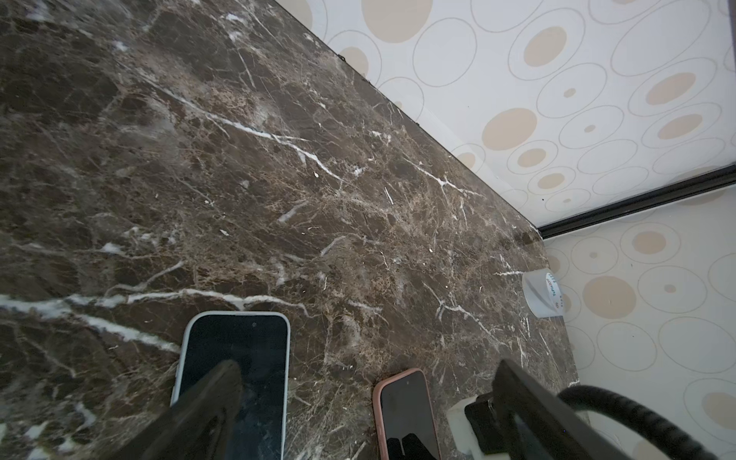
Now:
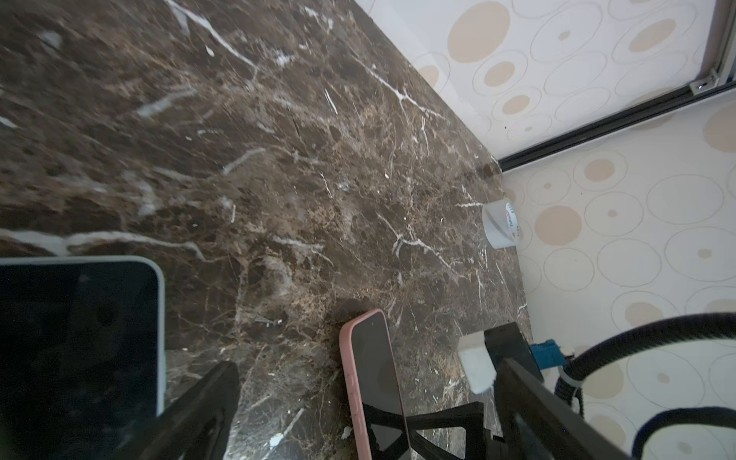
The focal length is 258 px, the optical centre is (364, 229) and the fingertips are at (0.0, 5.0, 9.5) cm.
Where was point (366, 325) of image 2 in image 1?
[400, 384]
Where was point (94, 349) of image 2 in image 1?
[258, 371]
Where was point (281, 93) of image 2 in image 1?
[356, 195]
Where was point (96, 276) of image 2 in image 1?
[259, 324]
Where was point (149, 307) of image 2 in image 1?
[282, 346]
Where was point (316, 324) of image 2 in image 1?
[375, 372]
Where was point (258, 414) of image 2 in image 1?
[335, 438]
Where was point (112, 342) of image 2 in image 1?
[265, 367]
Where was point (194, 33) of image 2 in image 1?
[308, 165]
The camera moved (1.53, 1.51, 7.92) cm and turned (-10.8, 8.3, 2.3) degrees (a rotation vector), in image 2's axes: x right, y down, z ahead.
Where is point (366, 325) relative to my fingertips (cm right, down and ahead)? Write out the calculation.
Same point in image 1: (400, 384)
Lens distortion: small
With the camera's turn undone = (400, 384) rotated by (10.8, -8.3, -2.3) degrees = (366, 322)
Disparity in y = 322 - 325 = -3 px, too small to triangulate
Depth by eye: about 22.4 cm
Right of the camera: about 0.1 cm
Down from the camera: about 7.8 cm
From the fingertips = (right, down, depth) - fingertips = (0.1, 7.8, 22.4) - (0.0, 5.0, 9.5) = (0.1, 2.8, 12.9) cm
Is that point where the fingertips would close? no
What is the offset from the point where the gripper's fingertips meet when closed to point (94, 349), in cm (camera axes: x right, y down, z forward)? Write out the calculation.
Same point in image 1: (258, 371)
Lens distortion: small
With the camera's turn undone = (258, 371) rotated by (10.8, -8.3, -2.3) degrees = (227, 325)
Disparity in x = 227 - 94 = 133 px
Pixels from centre = 227 - 364 = -137 px
Depth = (focal length * move right - pixels from centre * move ahead) / disparity = (258 * 1.53 - (-137) * 7.92) / 133 = (394.74 - (-1085.04)) / 133 = 1479.78 / 133 = 11.1 cm
Right of the camera: about -11.7 cm
Down from the camera: about 4.8 cm
From the fingertips = (right, down, depth) - fingertips = (-11.7, 4.8, 11.1) - (0.0, 5.0, 9.5) = (-11.7, -0.2, 1.6) cm
Is that point where the fingertips would close? no
